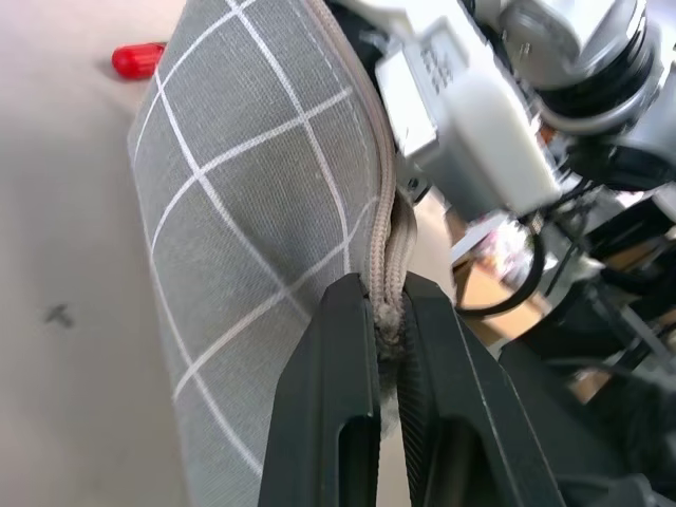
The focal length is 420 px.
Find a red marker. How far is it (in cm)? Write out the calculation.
Pixel: (137, 61)
Endpoints: (138, 44), (138, 78)
Apparent size = 78 - 44 = 34 px
Actual size: about 1.9 cm
Depth = focal length * actual size / apparent size = 420 * 1.9 / 34 = 23.5 cm
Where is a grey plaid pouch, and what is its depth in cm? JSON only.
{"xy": [255, 210], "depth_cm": 10.9}
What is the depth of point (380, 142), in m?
0.097
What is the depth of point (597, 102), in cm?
22.9
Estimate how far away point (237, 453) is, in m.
0.106
